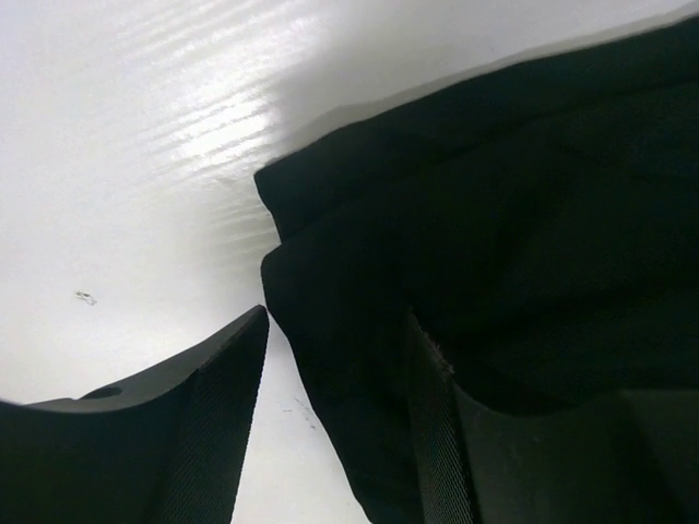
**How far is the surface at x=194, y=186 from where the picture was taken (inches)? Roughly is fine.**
6

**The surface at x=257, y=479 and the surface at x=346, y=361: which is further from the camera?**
surface at x=257, y=479

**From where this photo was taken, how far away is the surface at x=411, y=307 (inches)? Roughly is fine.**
6

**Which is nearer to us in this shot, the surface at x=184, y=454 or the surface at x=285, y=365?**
surface at x=184, y=454

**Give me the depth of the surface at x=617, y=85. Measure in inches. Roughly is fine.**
5

